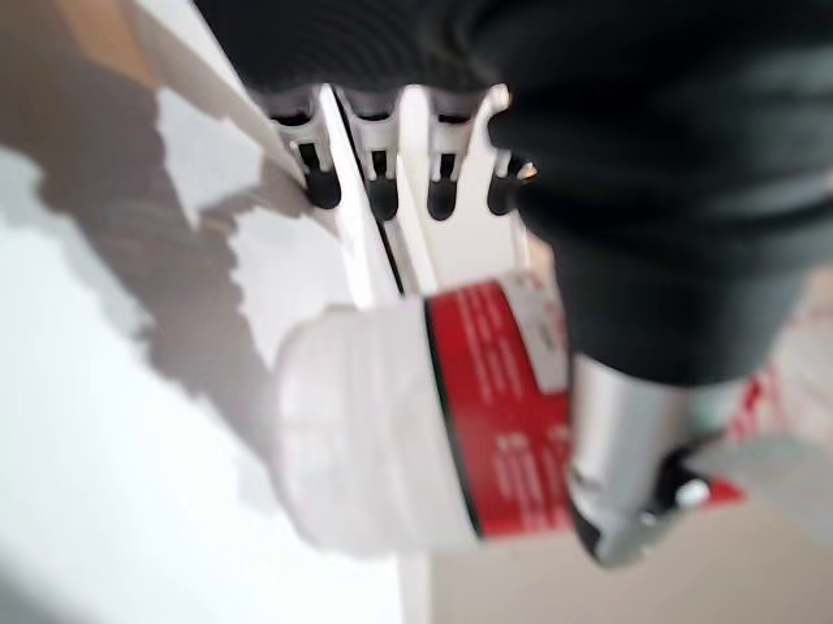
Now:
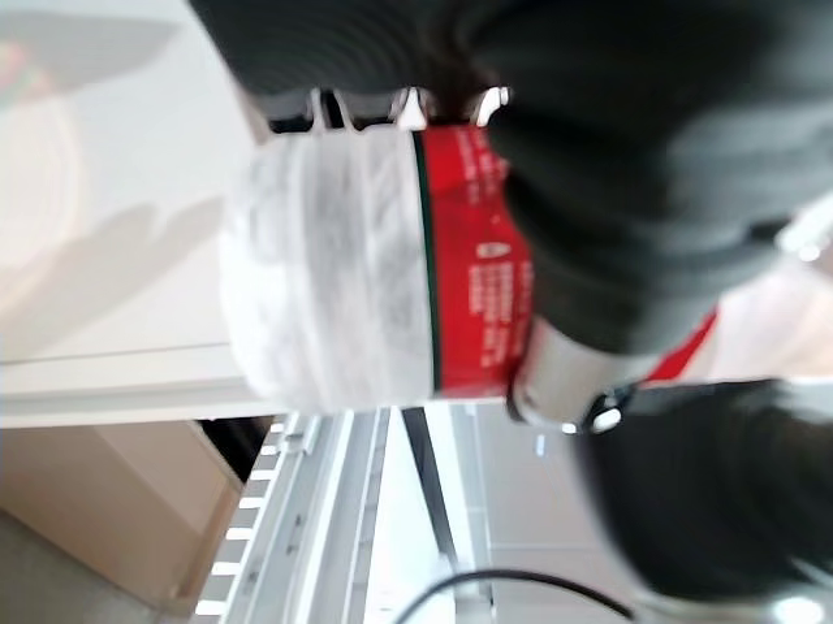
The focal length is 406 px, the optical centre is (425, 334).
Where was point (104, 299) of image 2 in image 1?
out of view
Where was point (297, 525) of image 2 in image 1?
out of view
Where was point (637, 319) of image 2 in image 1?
on the gripper
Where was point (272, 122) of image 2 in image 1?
on the gripper
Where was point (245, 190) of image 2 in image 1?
moved
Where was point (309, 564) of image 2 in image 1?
out of view
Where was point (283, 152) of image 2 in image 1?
moved
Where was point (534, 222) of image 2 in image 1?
on the gripper
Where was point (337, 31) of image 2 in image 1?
on the gripper
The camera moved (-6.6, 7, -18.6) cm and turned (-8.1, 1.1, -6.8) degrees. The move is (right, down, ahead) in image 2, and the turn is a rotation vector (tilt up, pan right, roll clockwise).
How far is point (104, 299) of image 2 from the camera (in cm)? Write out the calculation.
In image 1: out of view, so can't triangulate
Depth ~ 32.2 cm
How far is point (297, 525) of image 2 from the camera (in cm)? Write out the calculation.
In image 1: out of view, so can't triangulate
Depth ~ 35.2 cm
